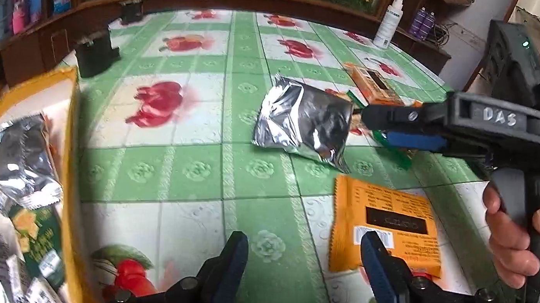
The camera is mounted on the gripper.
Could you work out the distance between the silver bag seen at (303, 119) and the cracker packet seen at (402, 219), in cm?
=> 11.8 cm
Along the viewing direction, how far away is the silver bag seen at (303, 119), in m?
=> 0.202 m
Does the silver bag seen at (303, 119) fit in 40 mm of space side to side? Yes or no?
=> no
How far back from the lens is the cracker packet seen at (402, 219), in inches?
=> 7.0 in
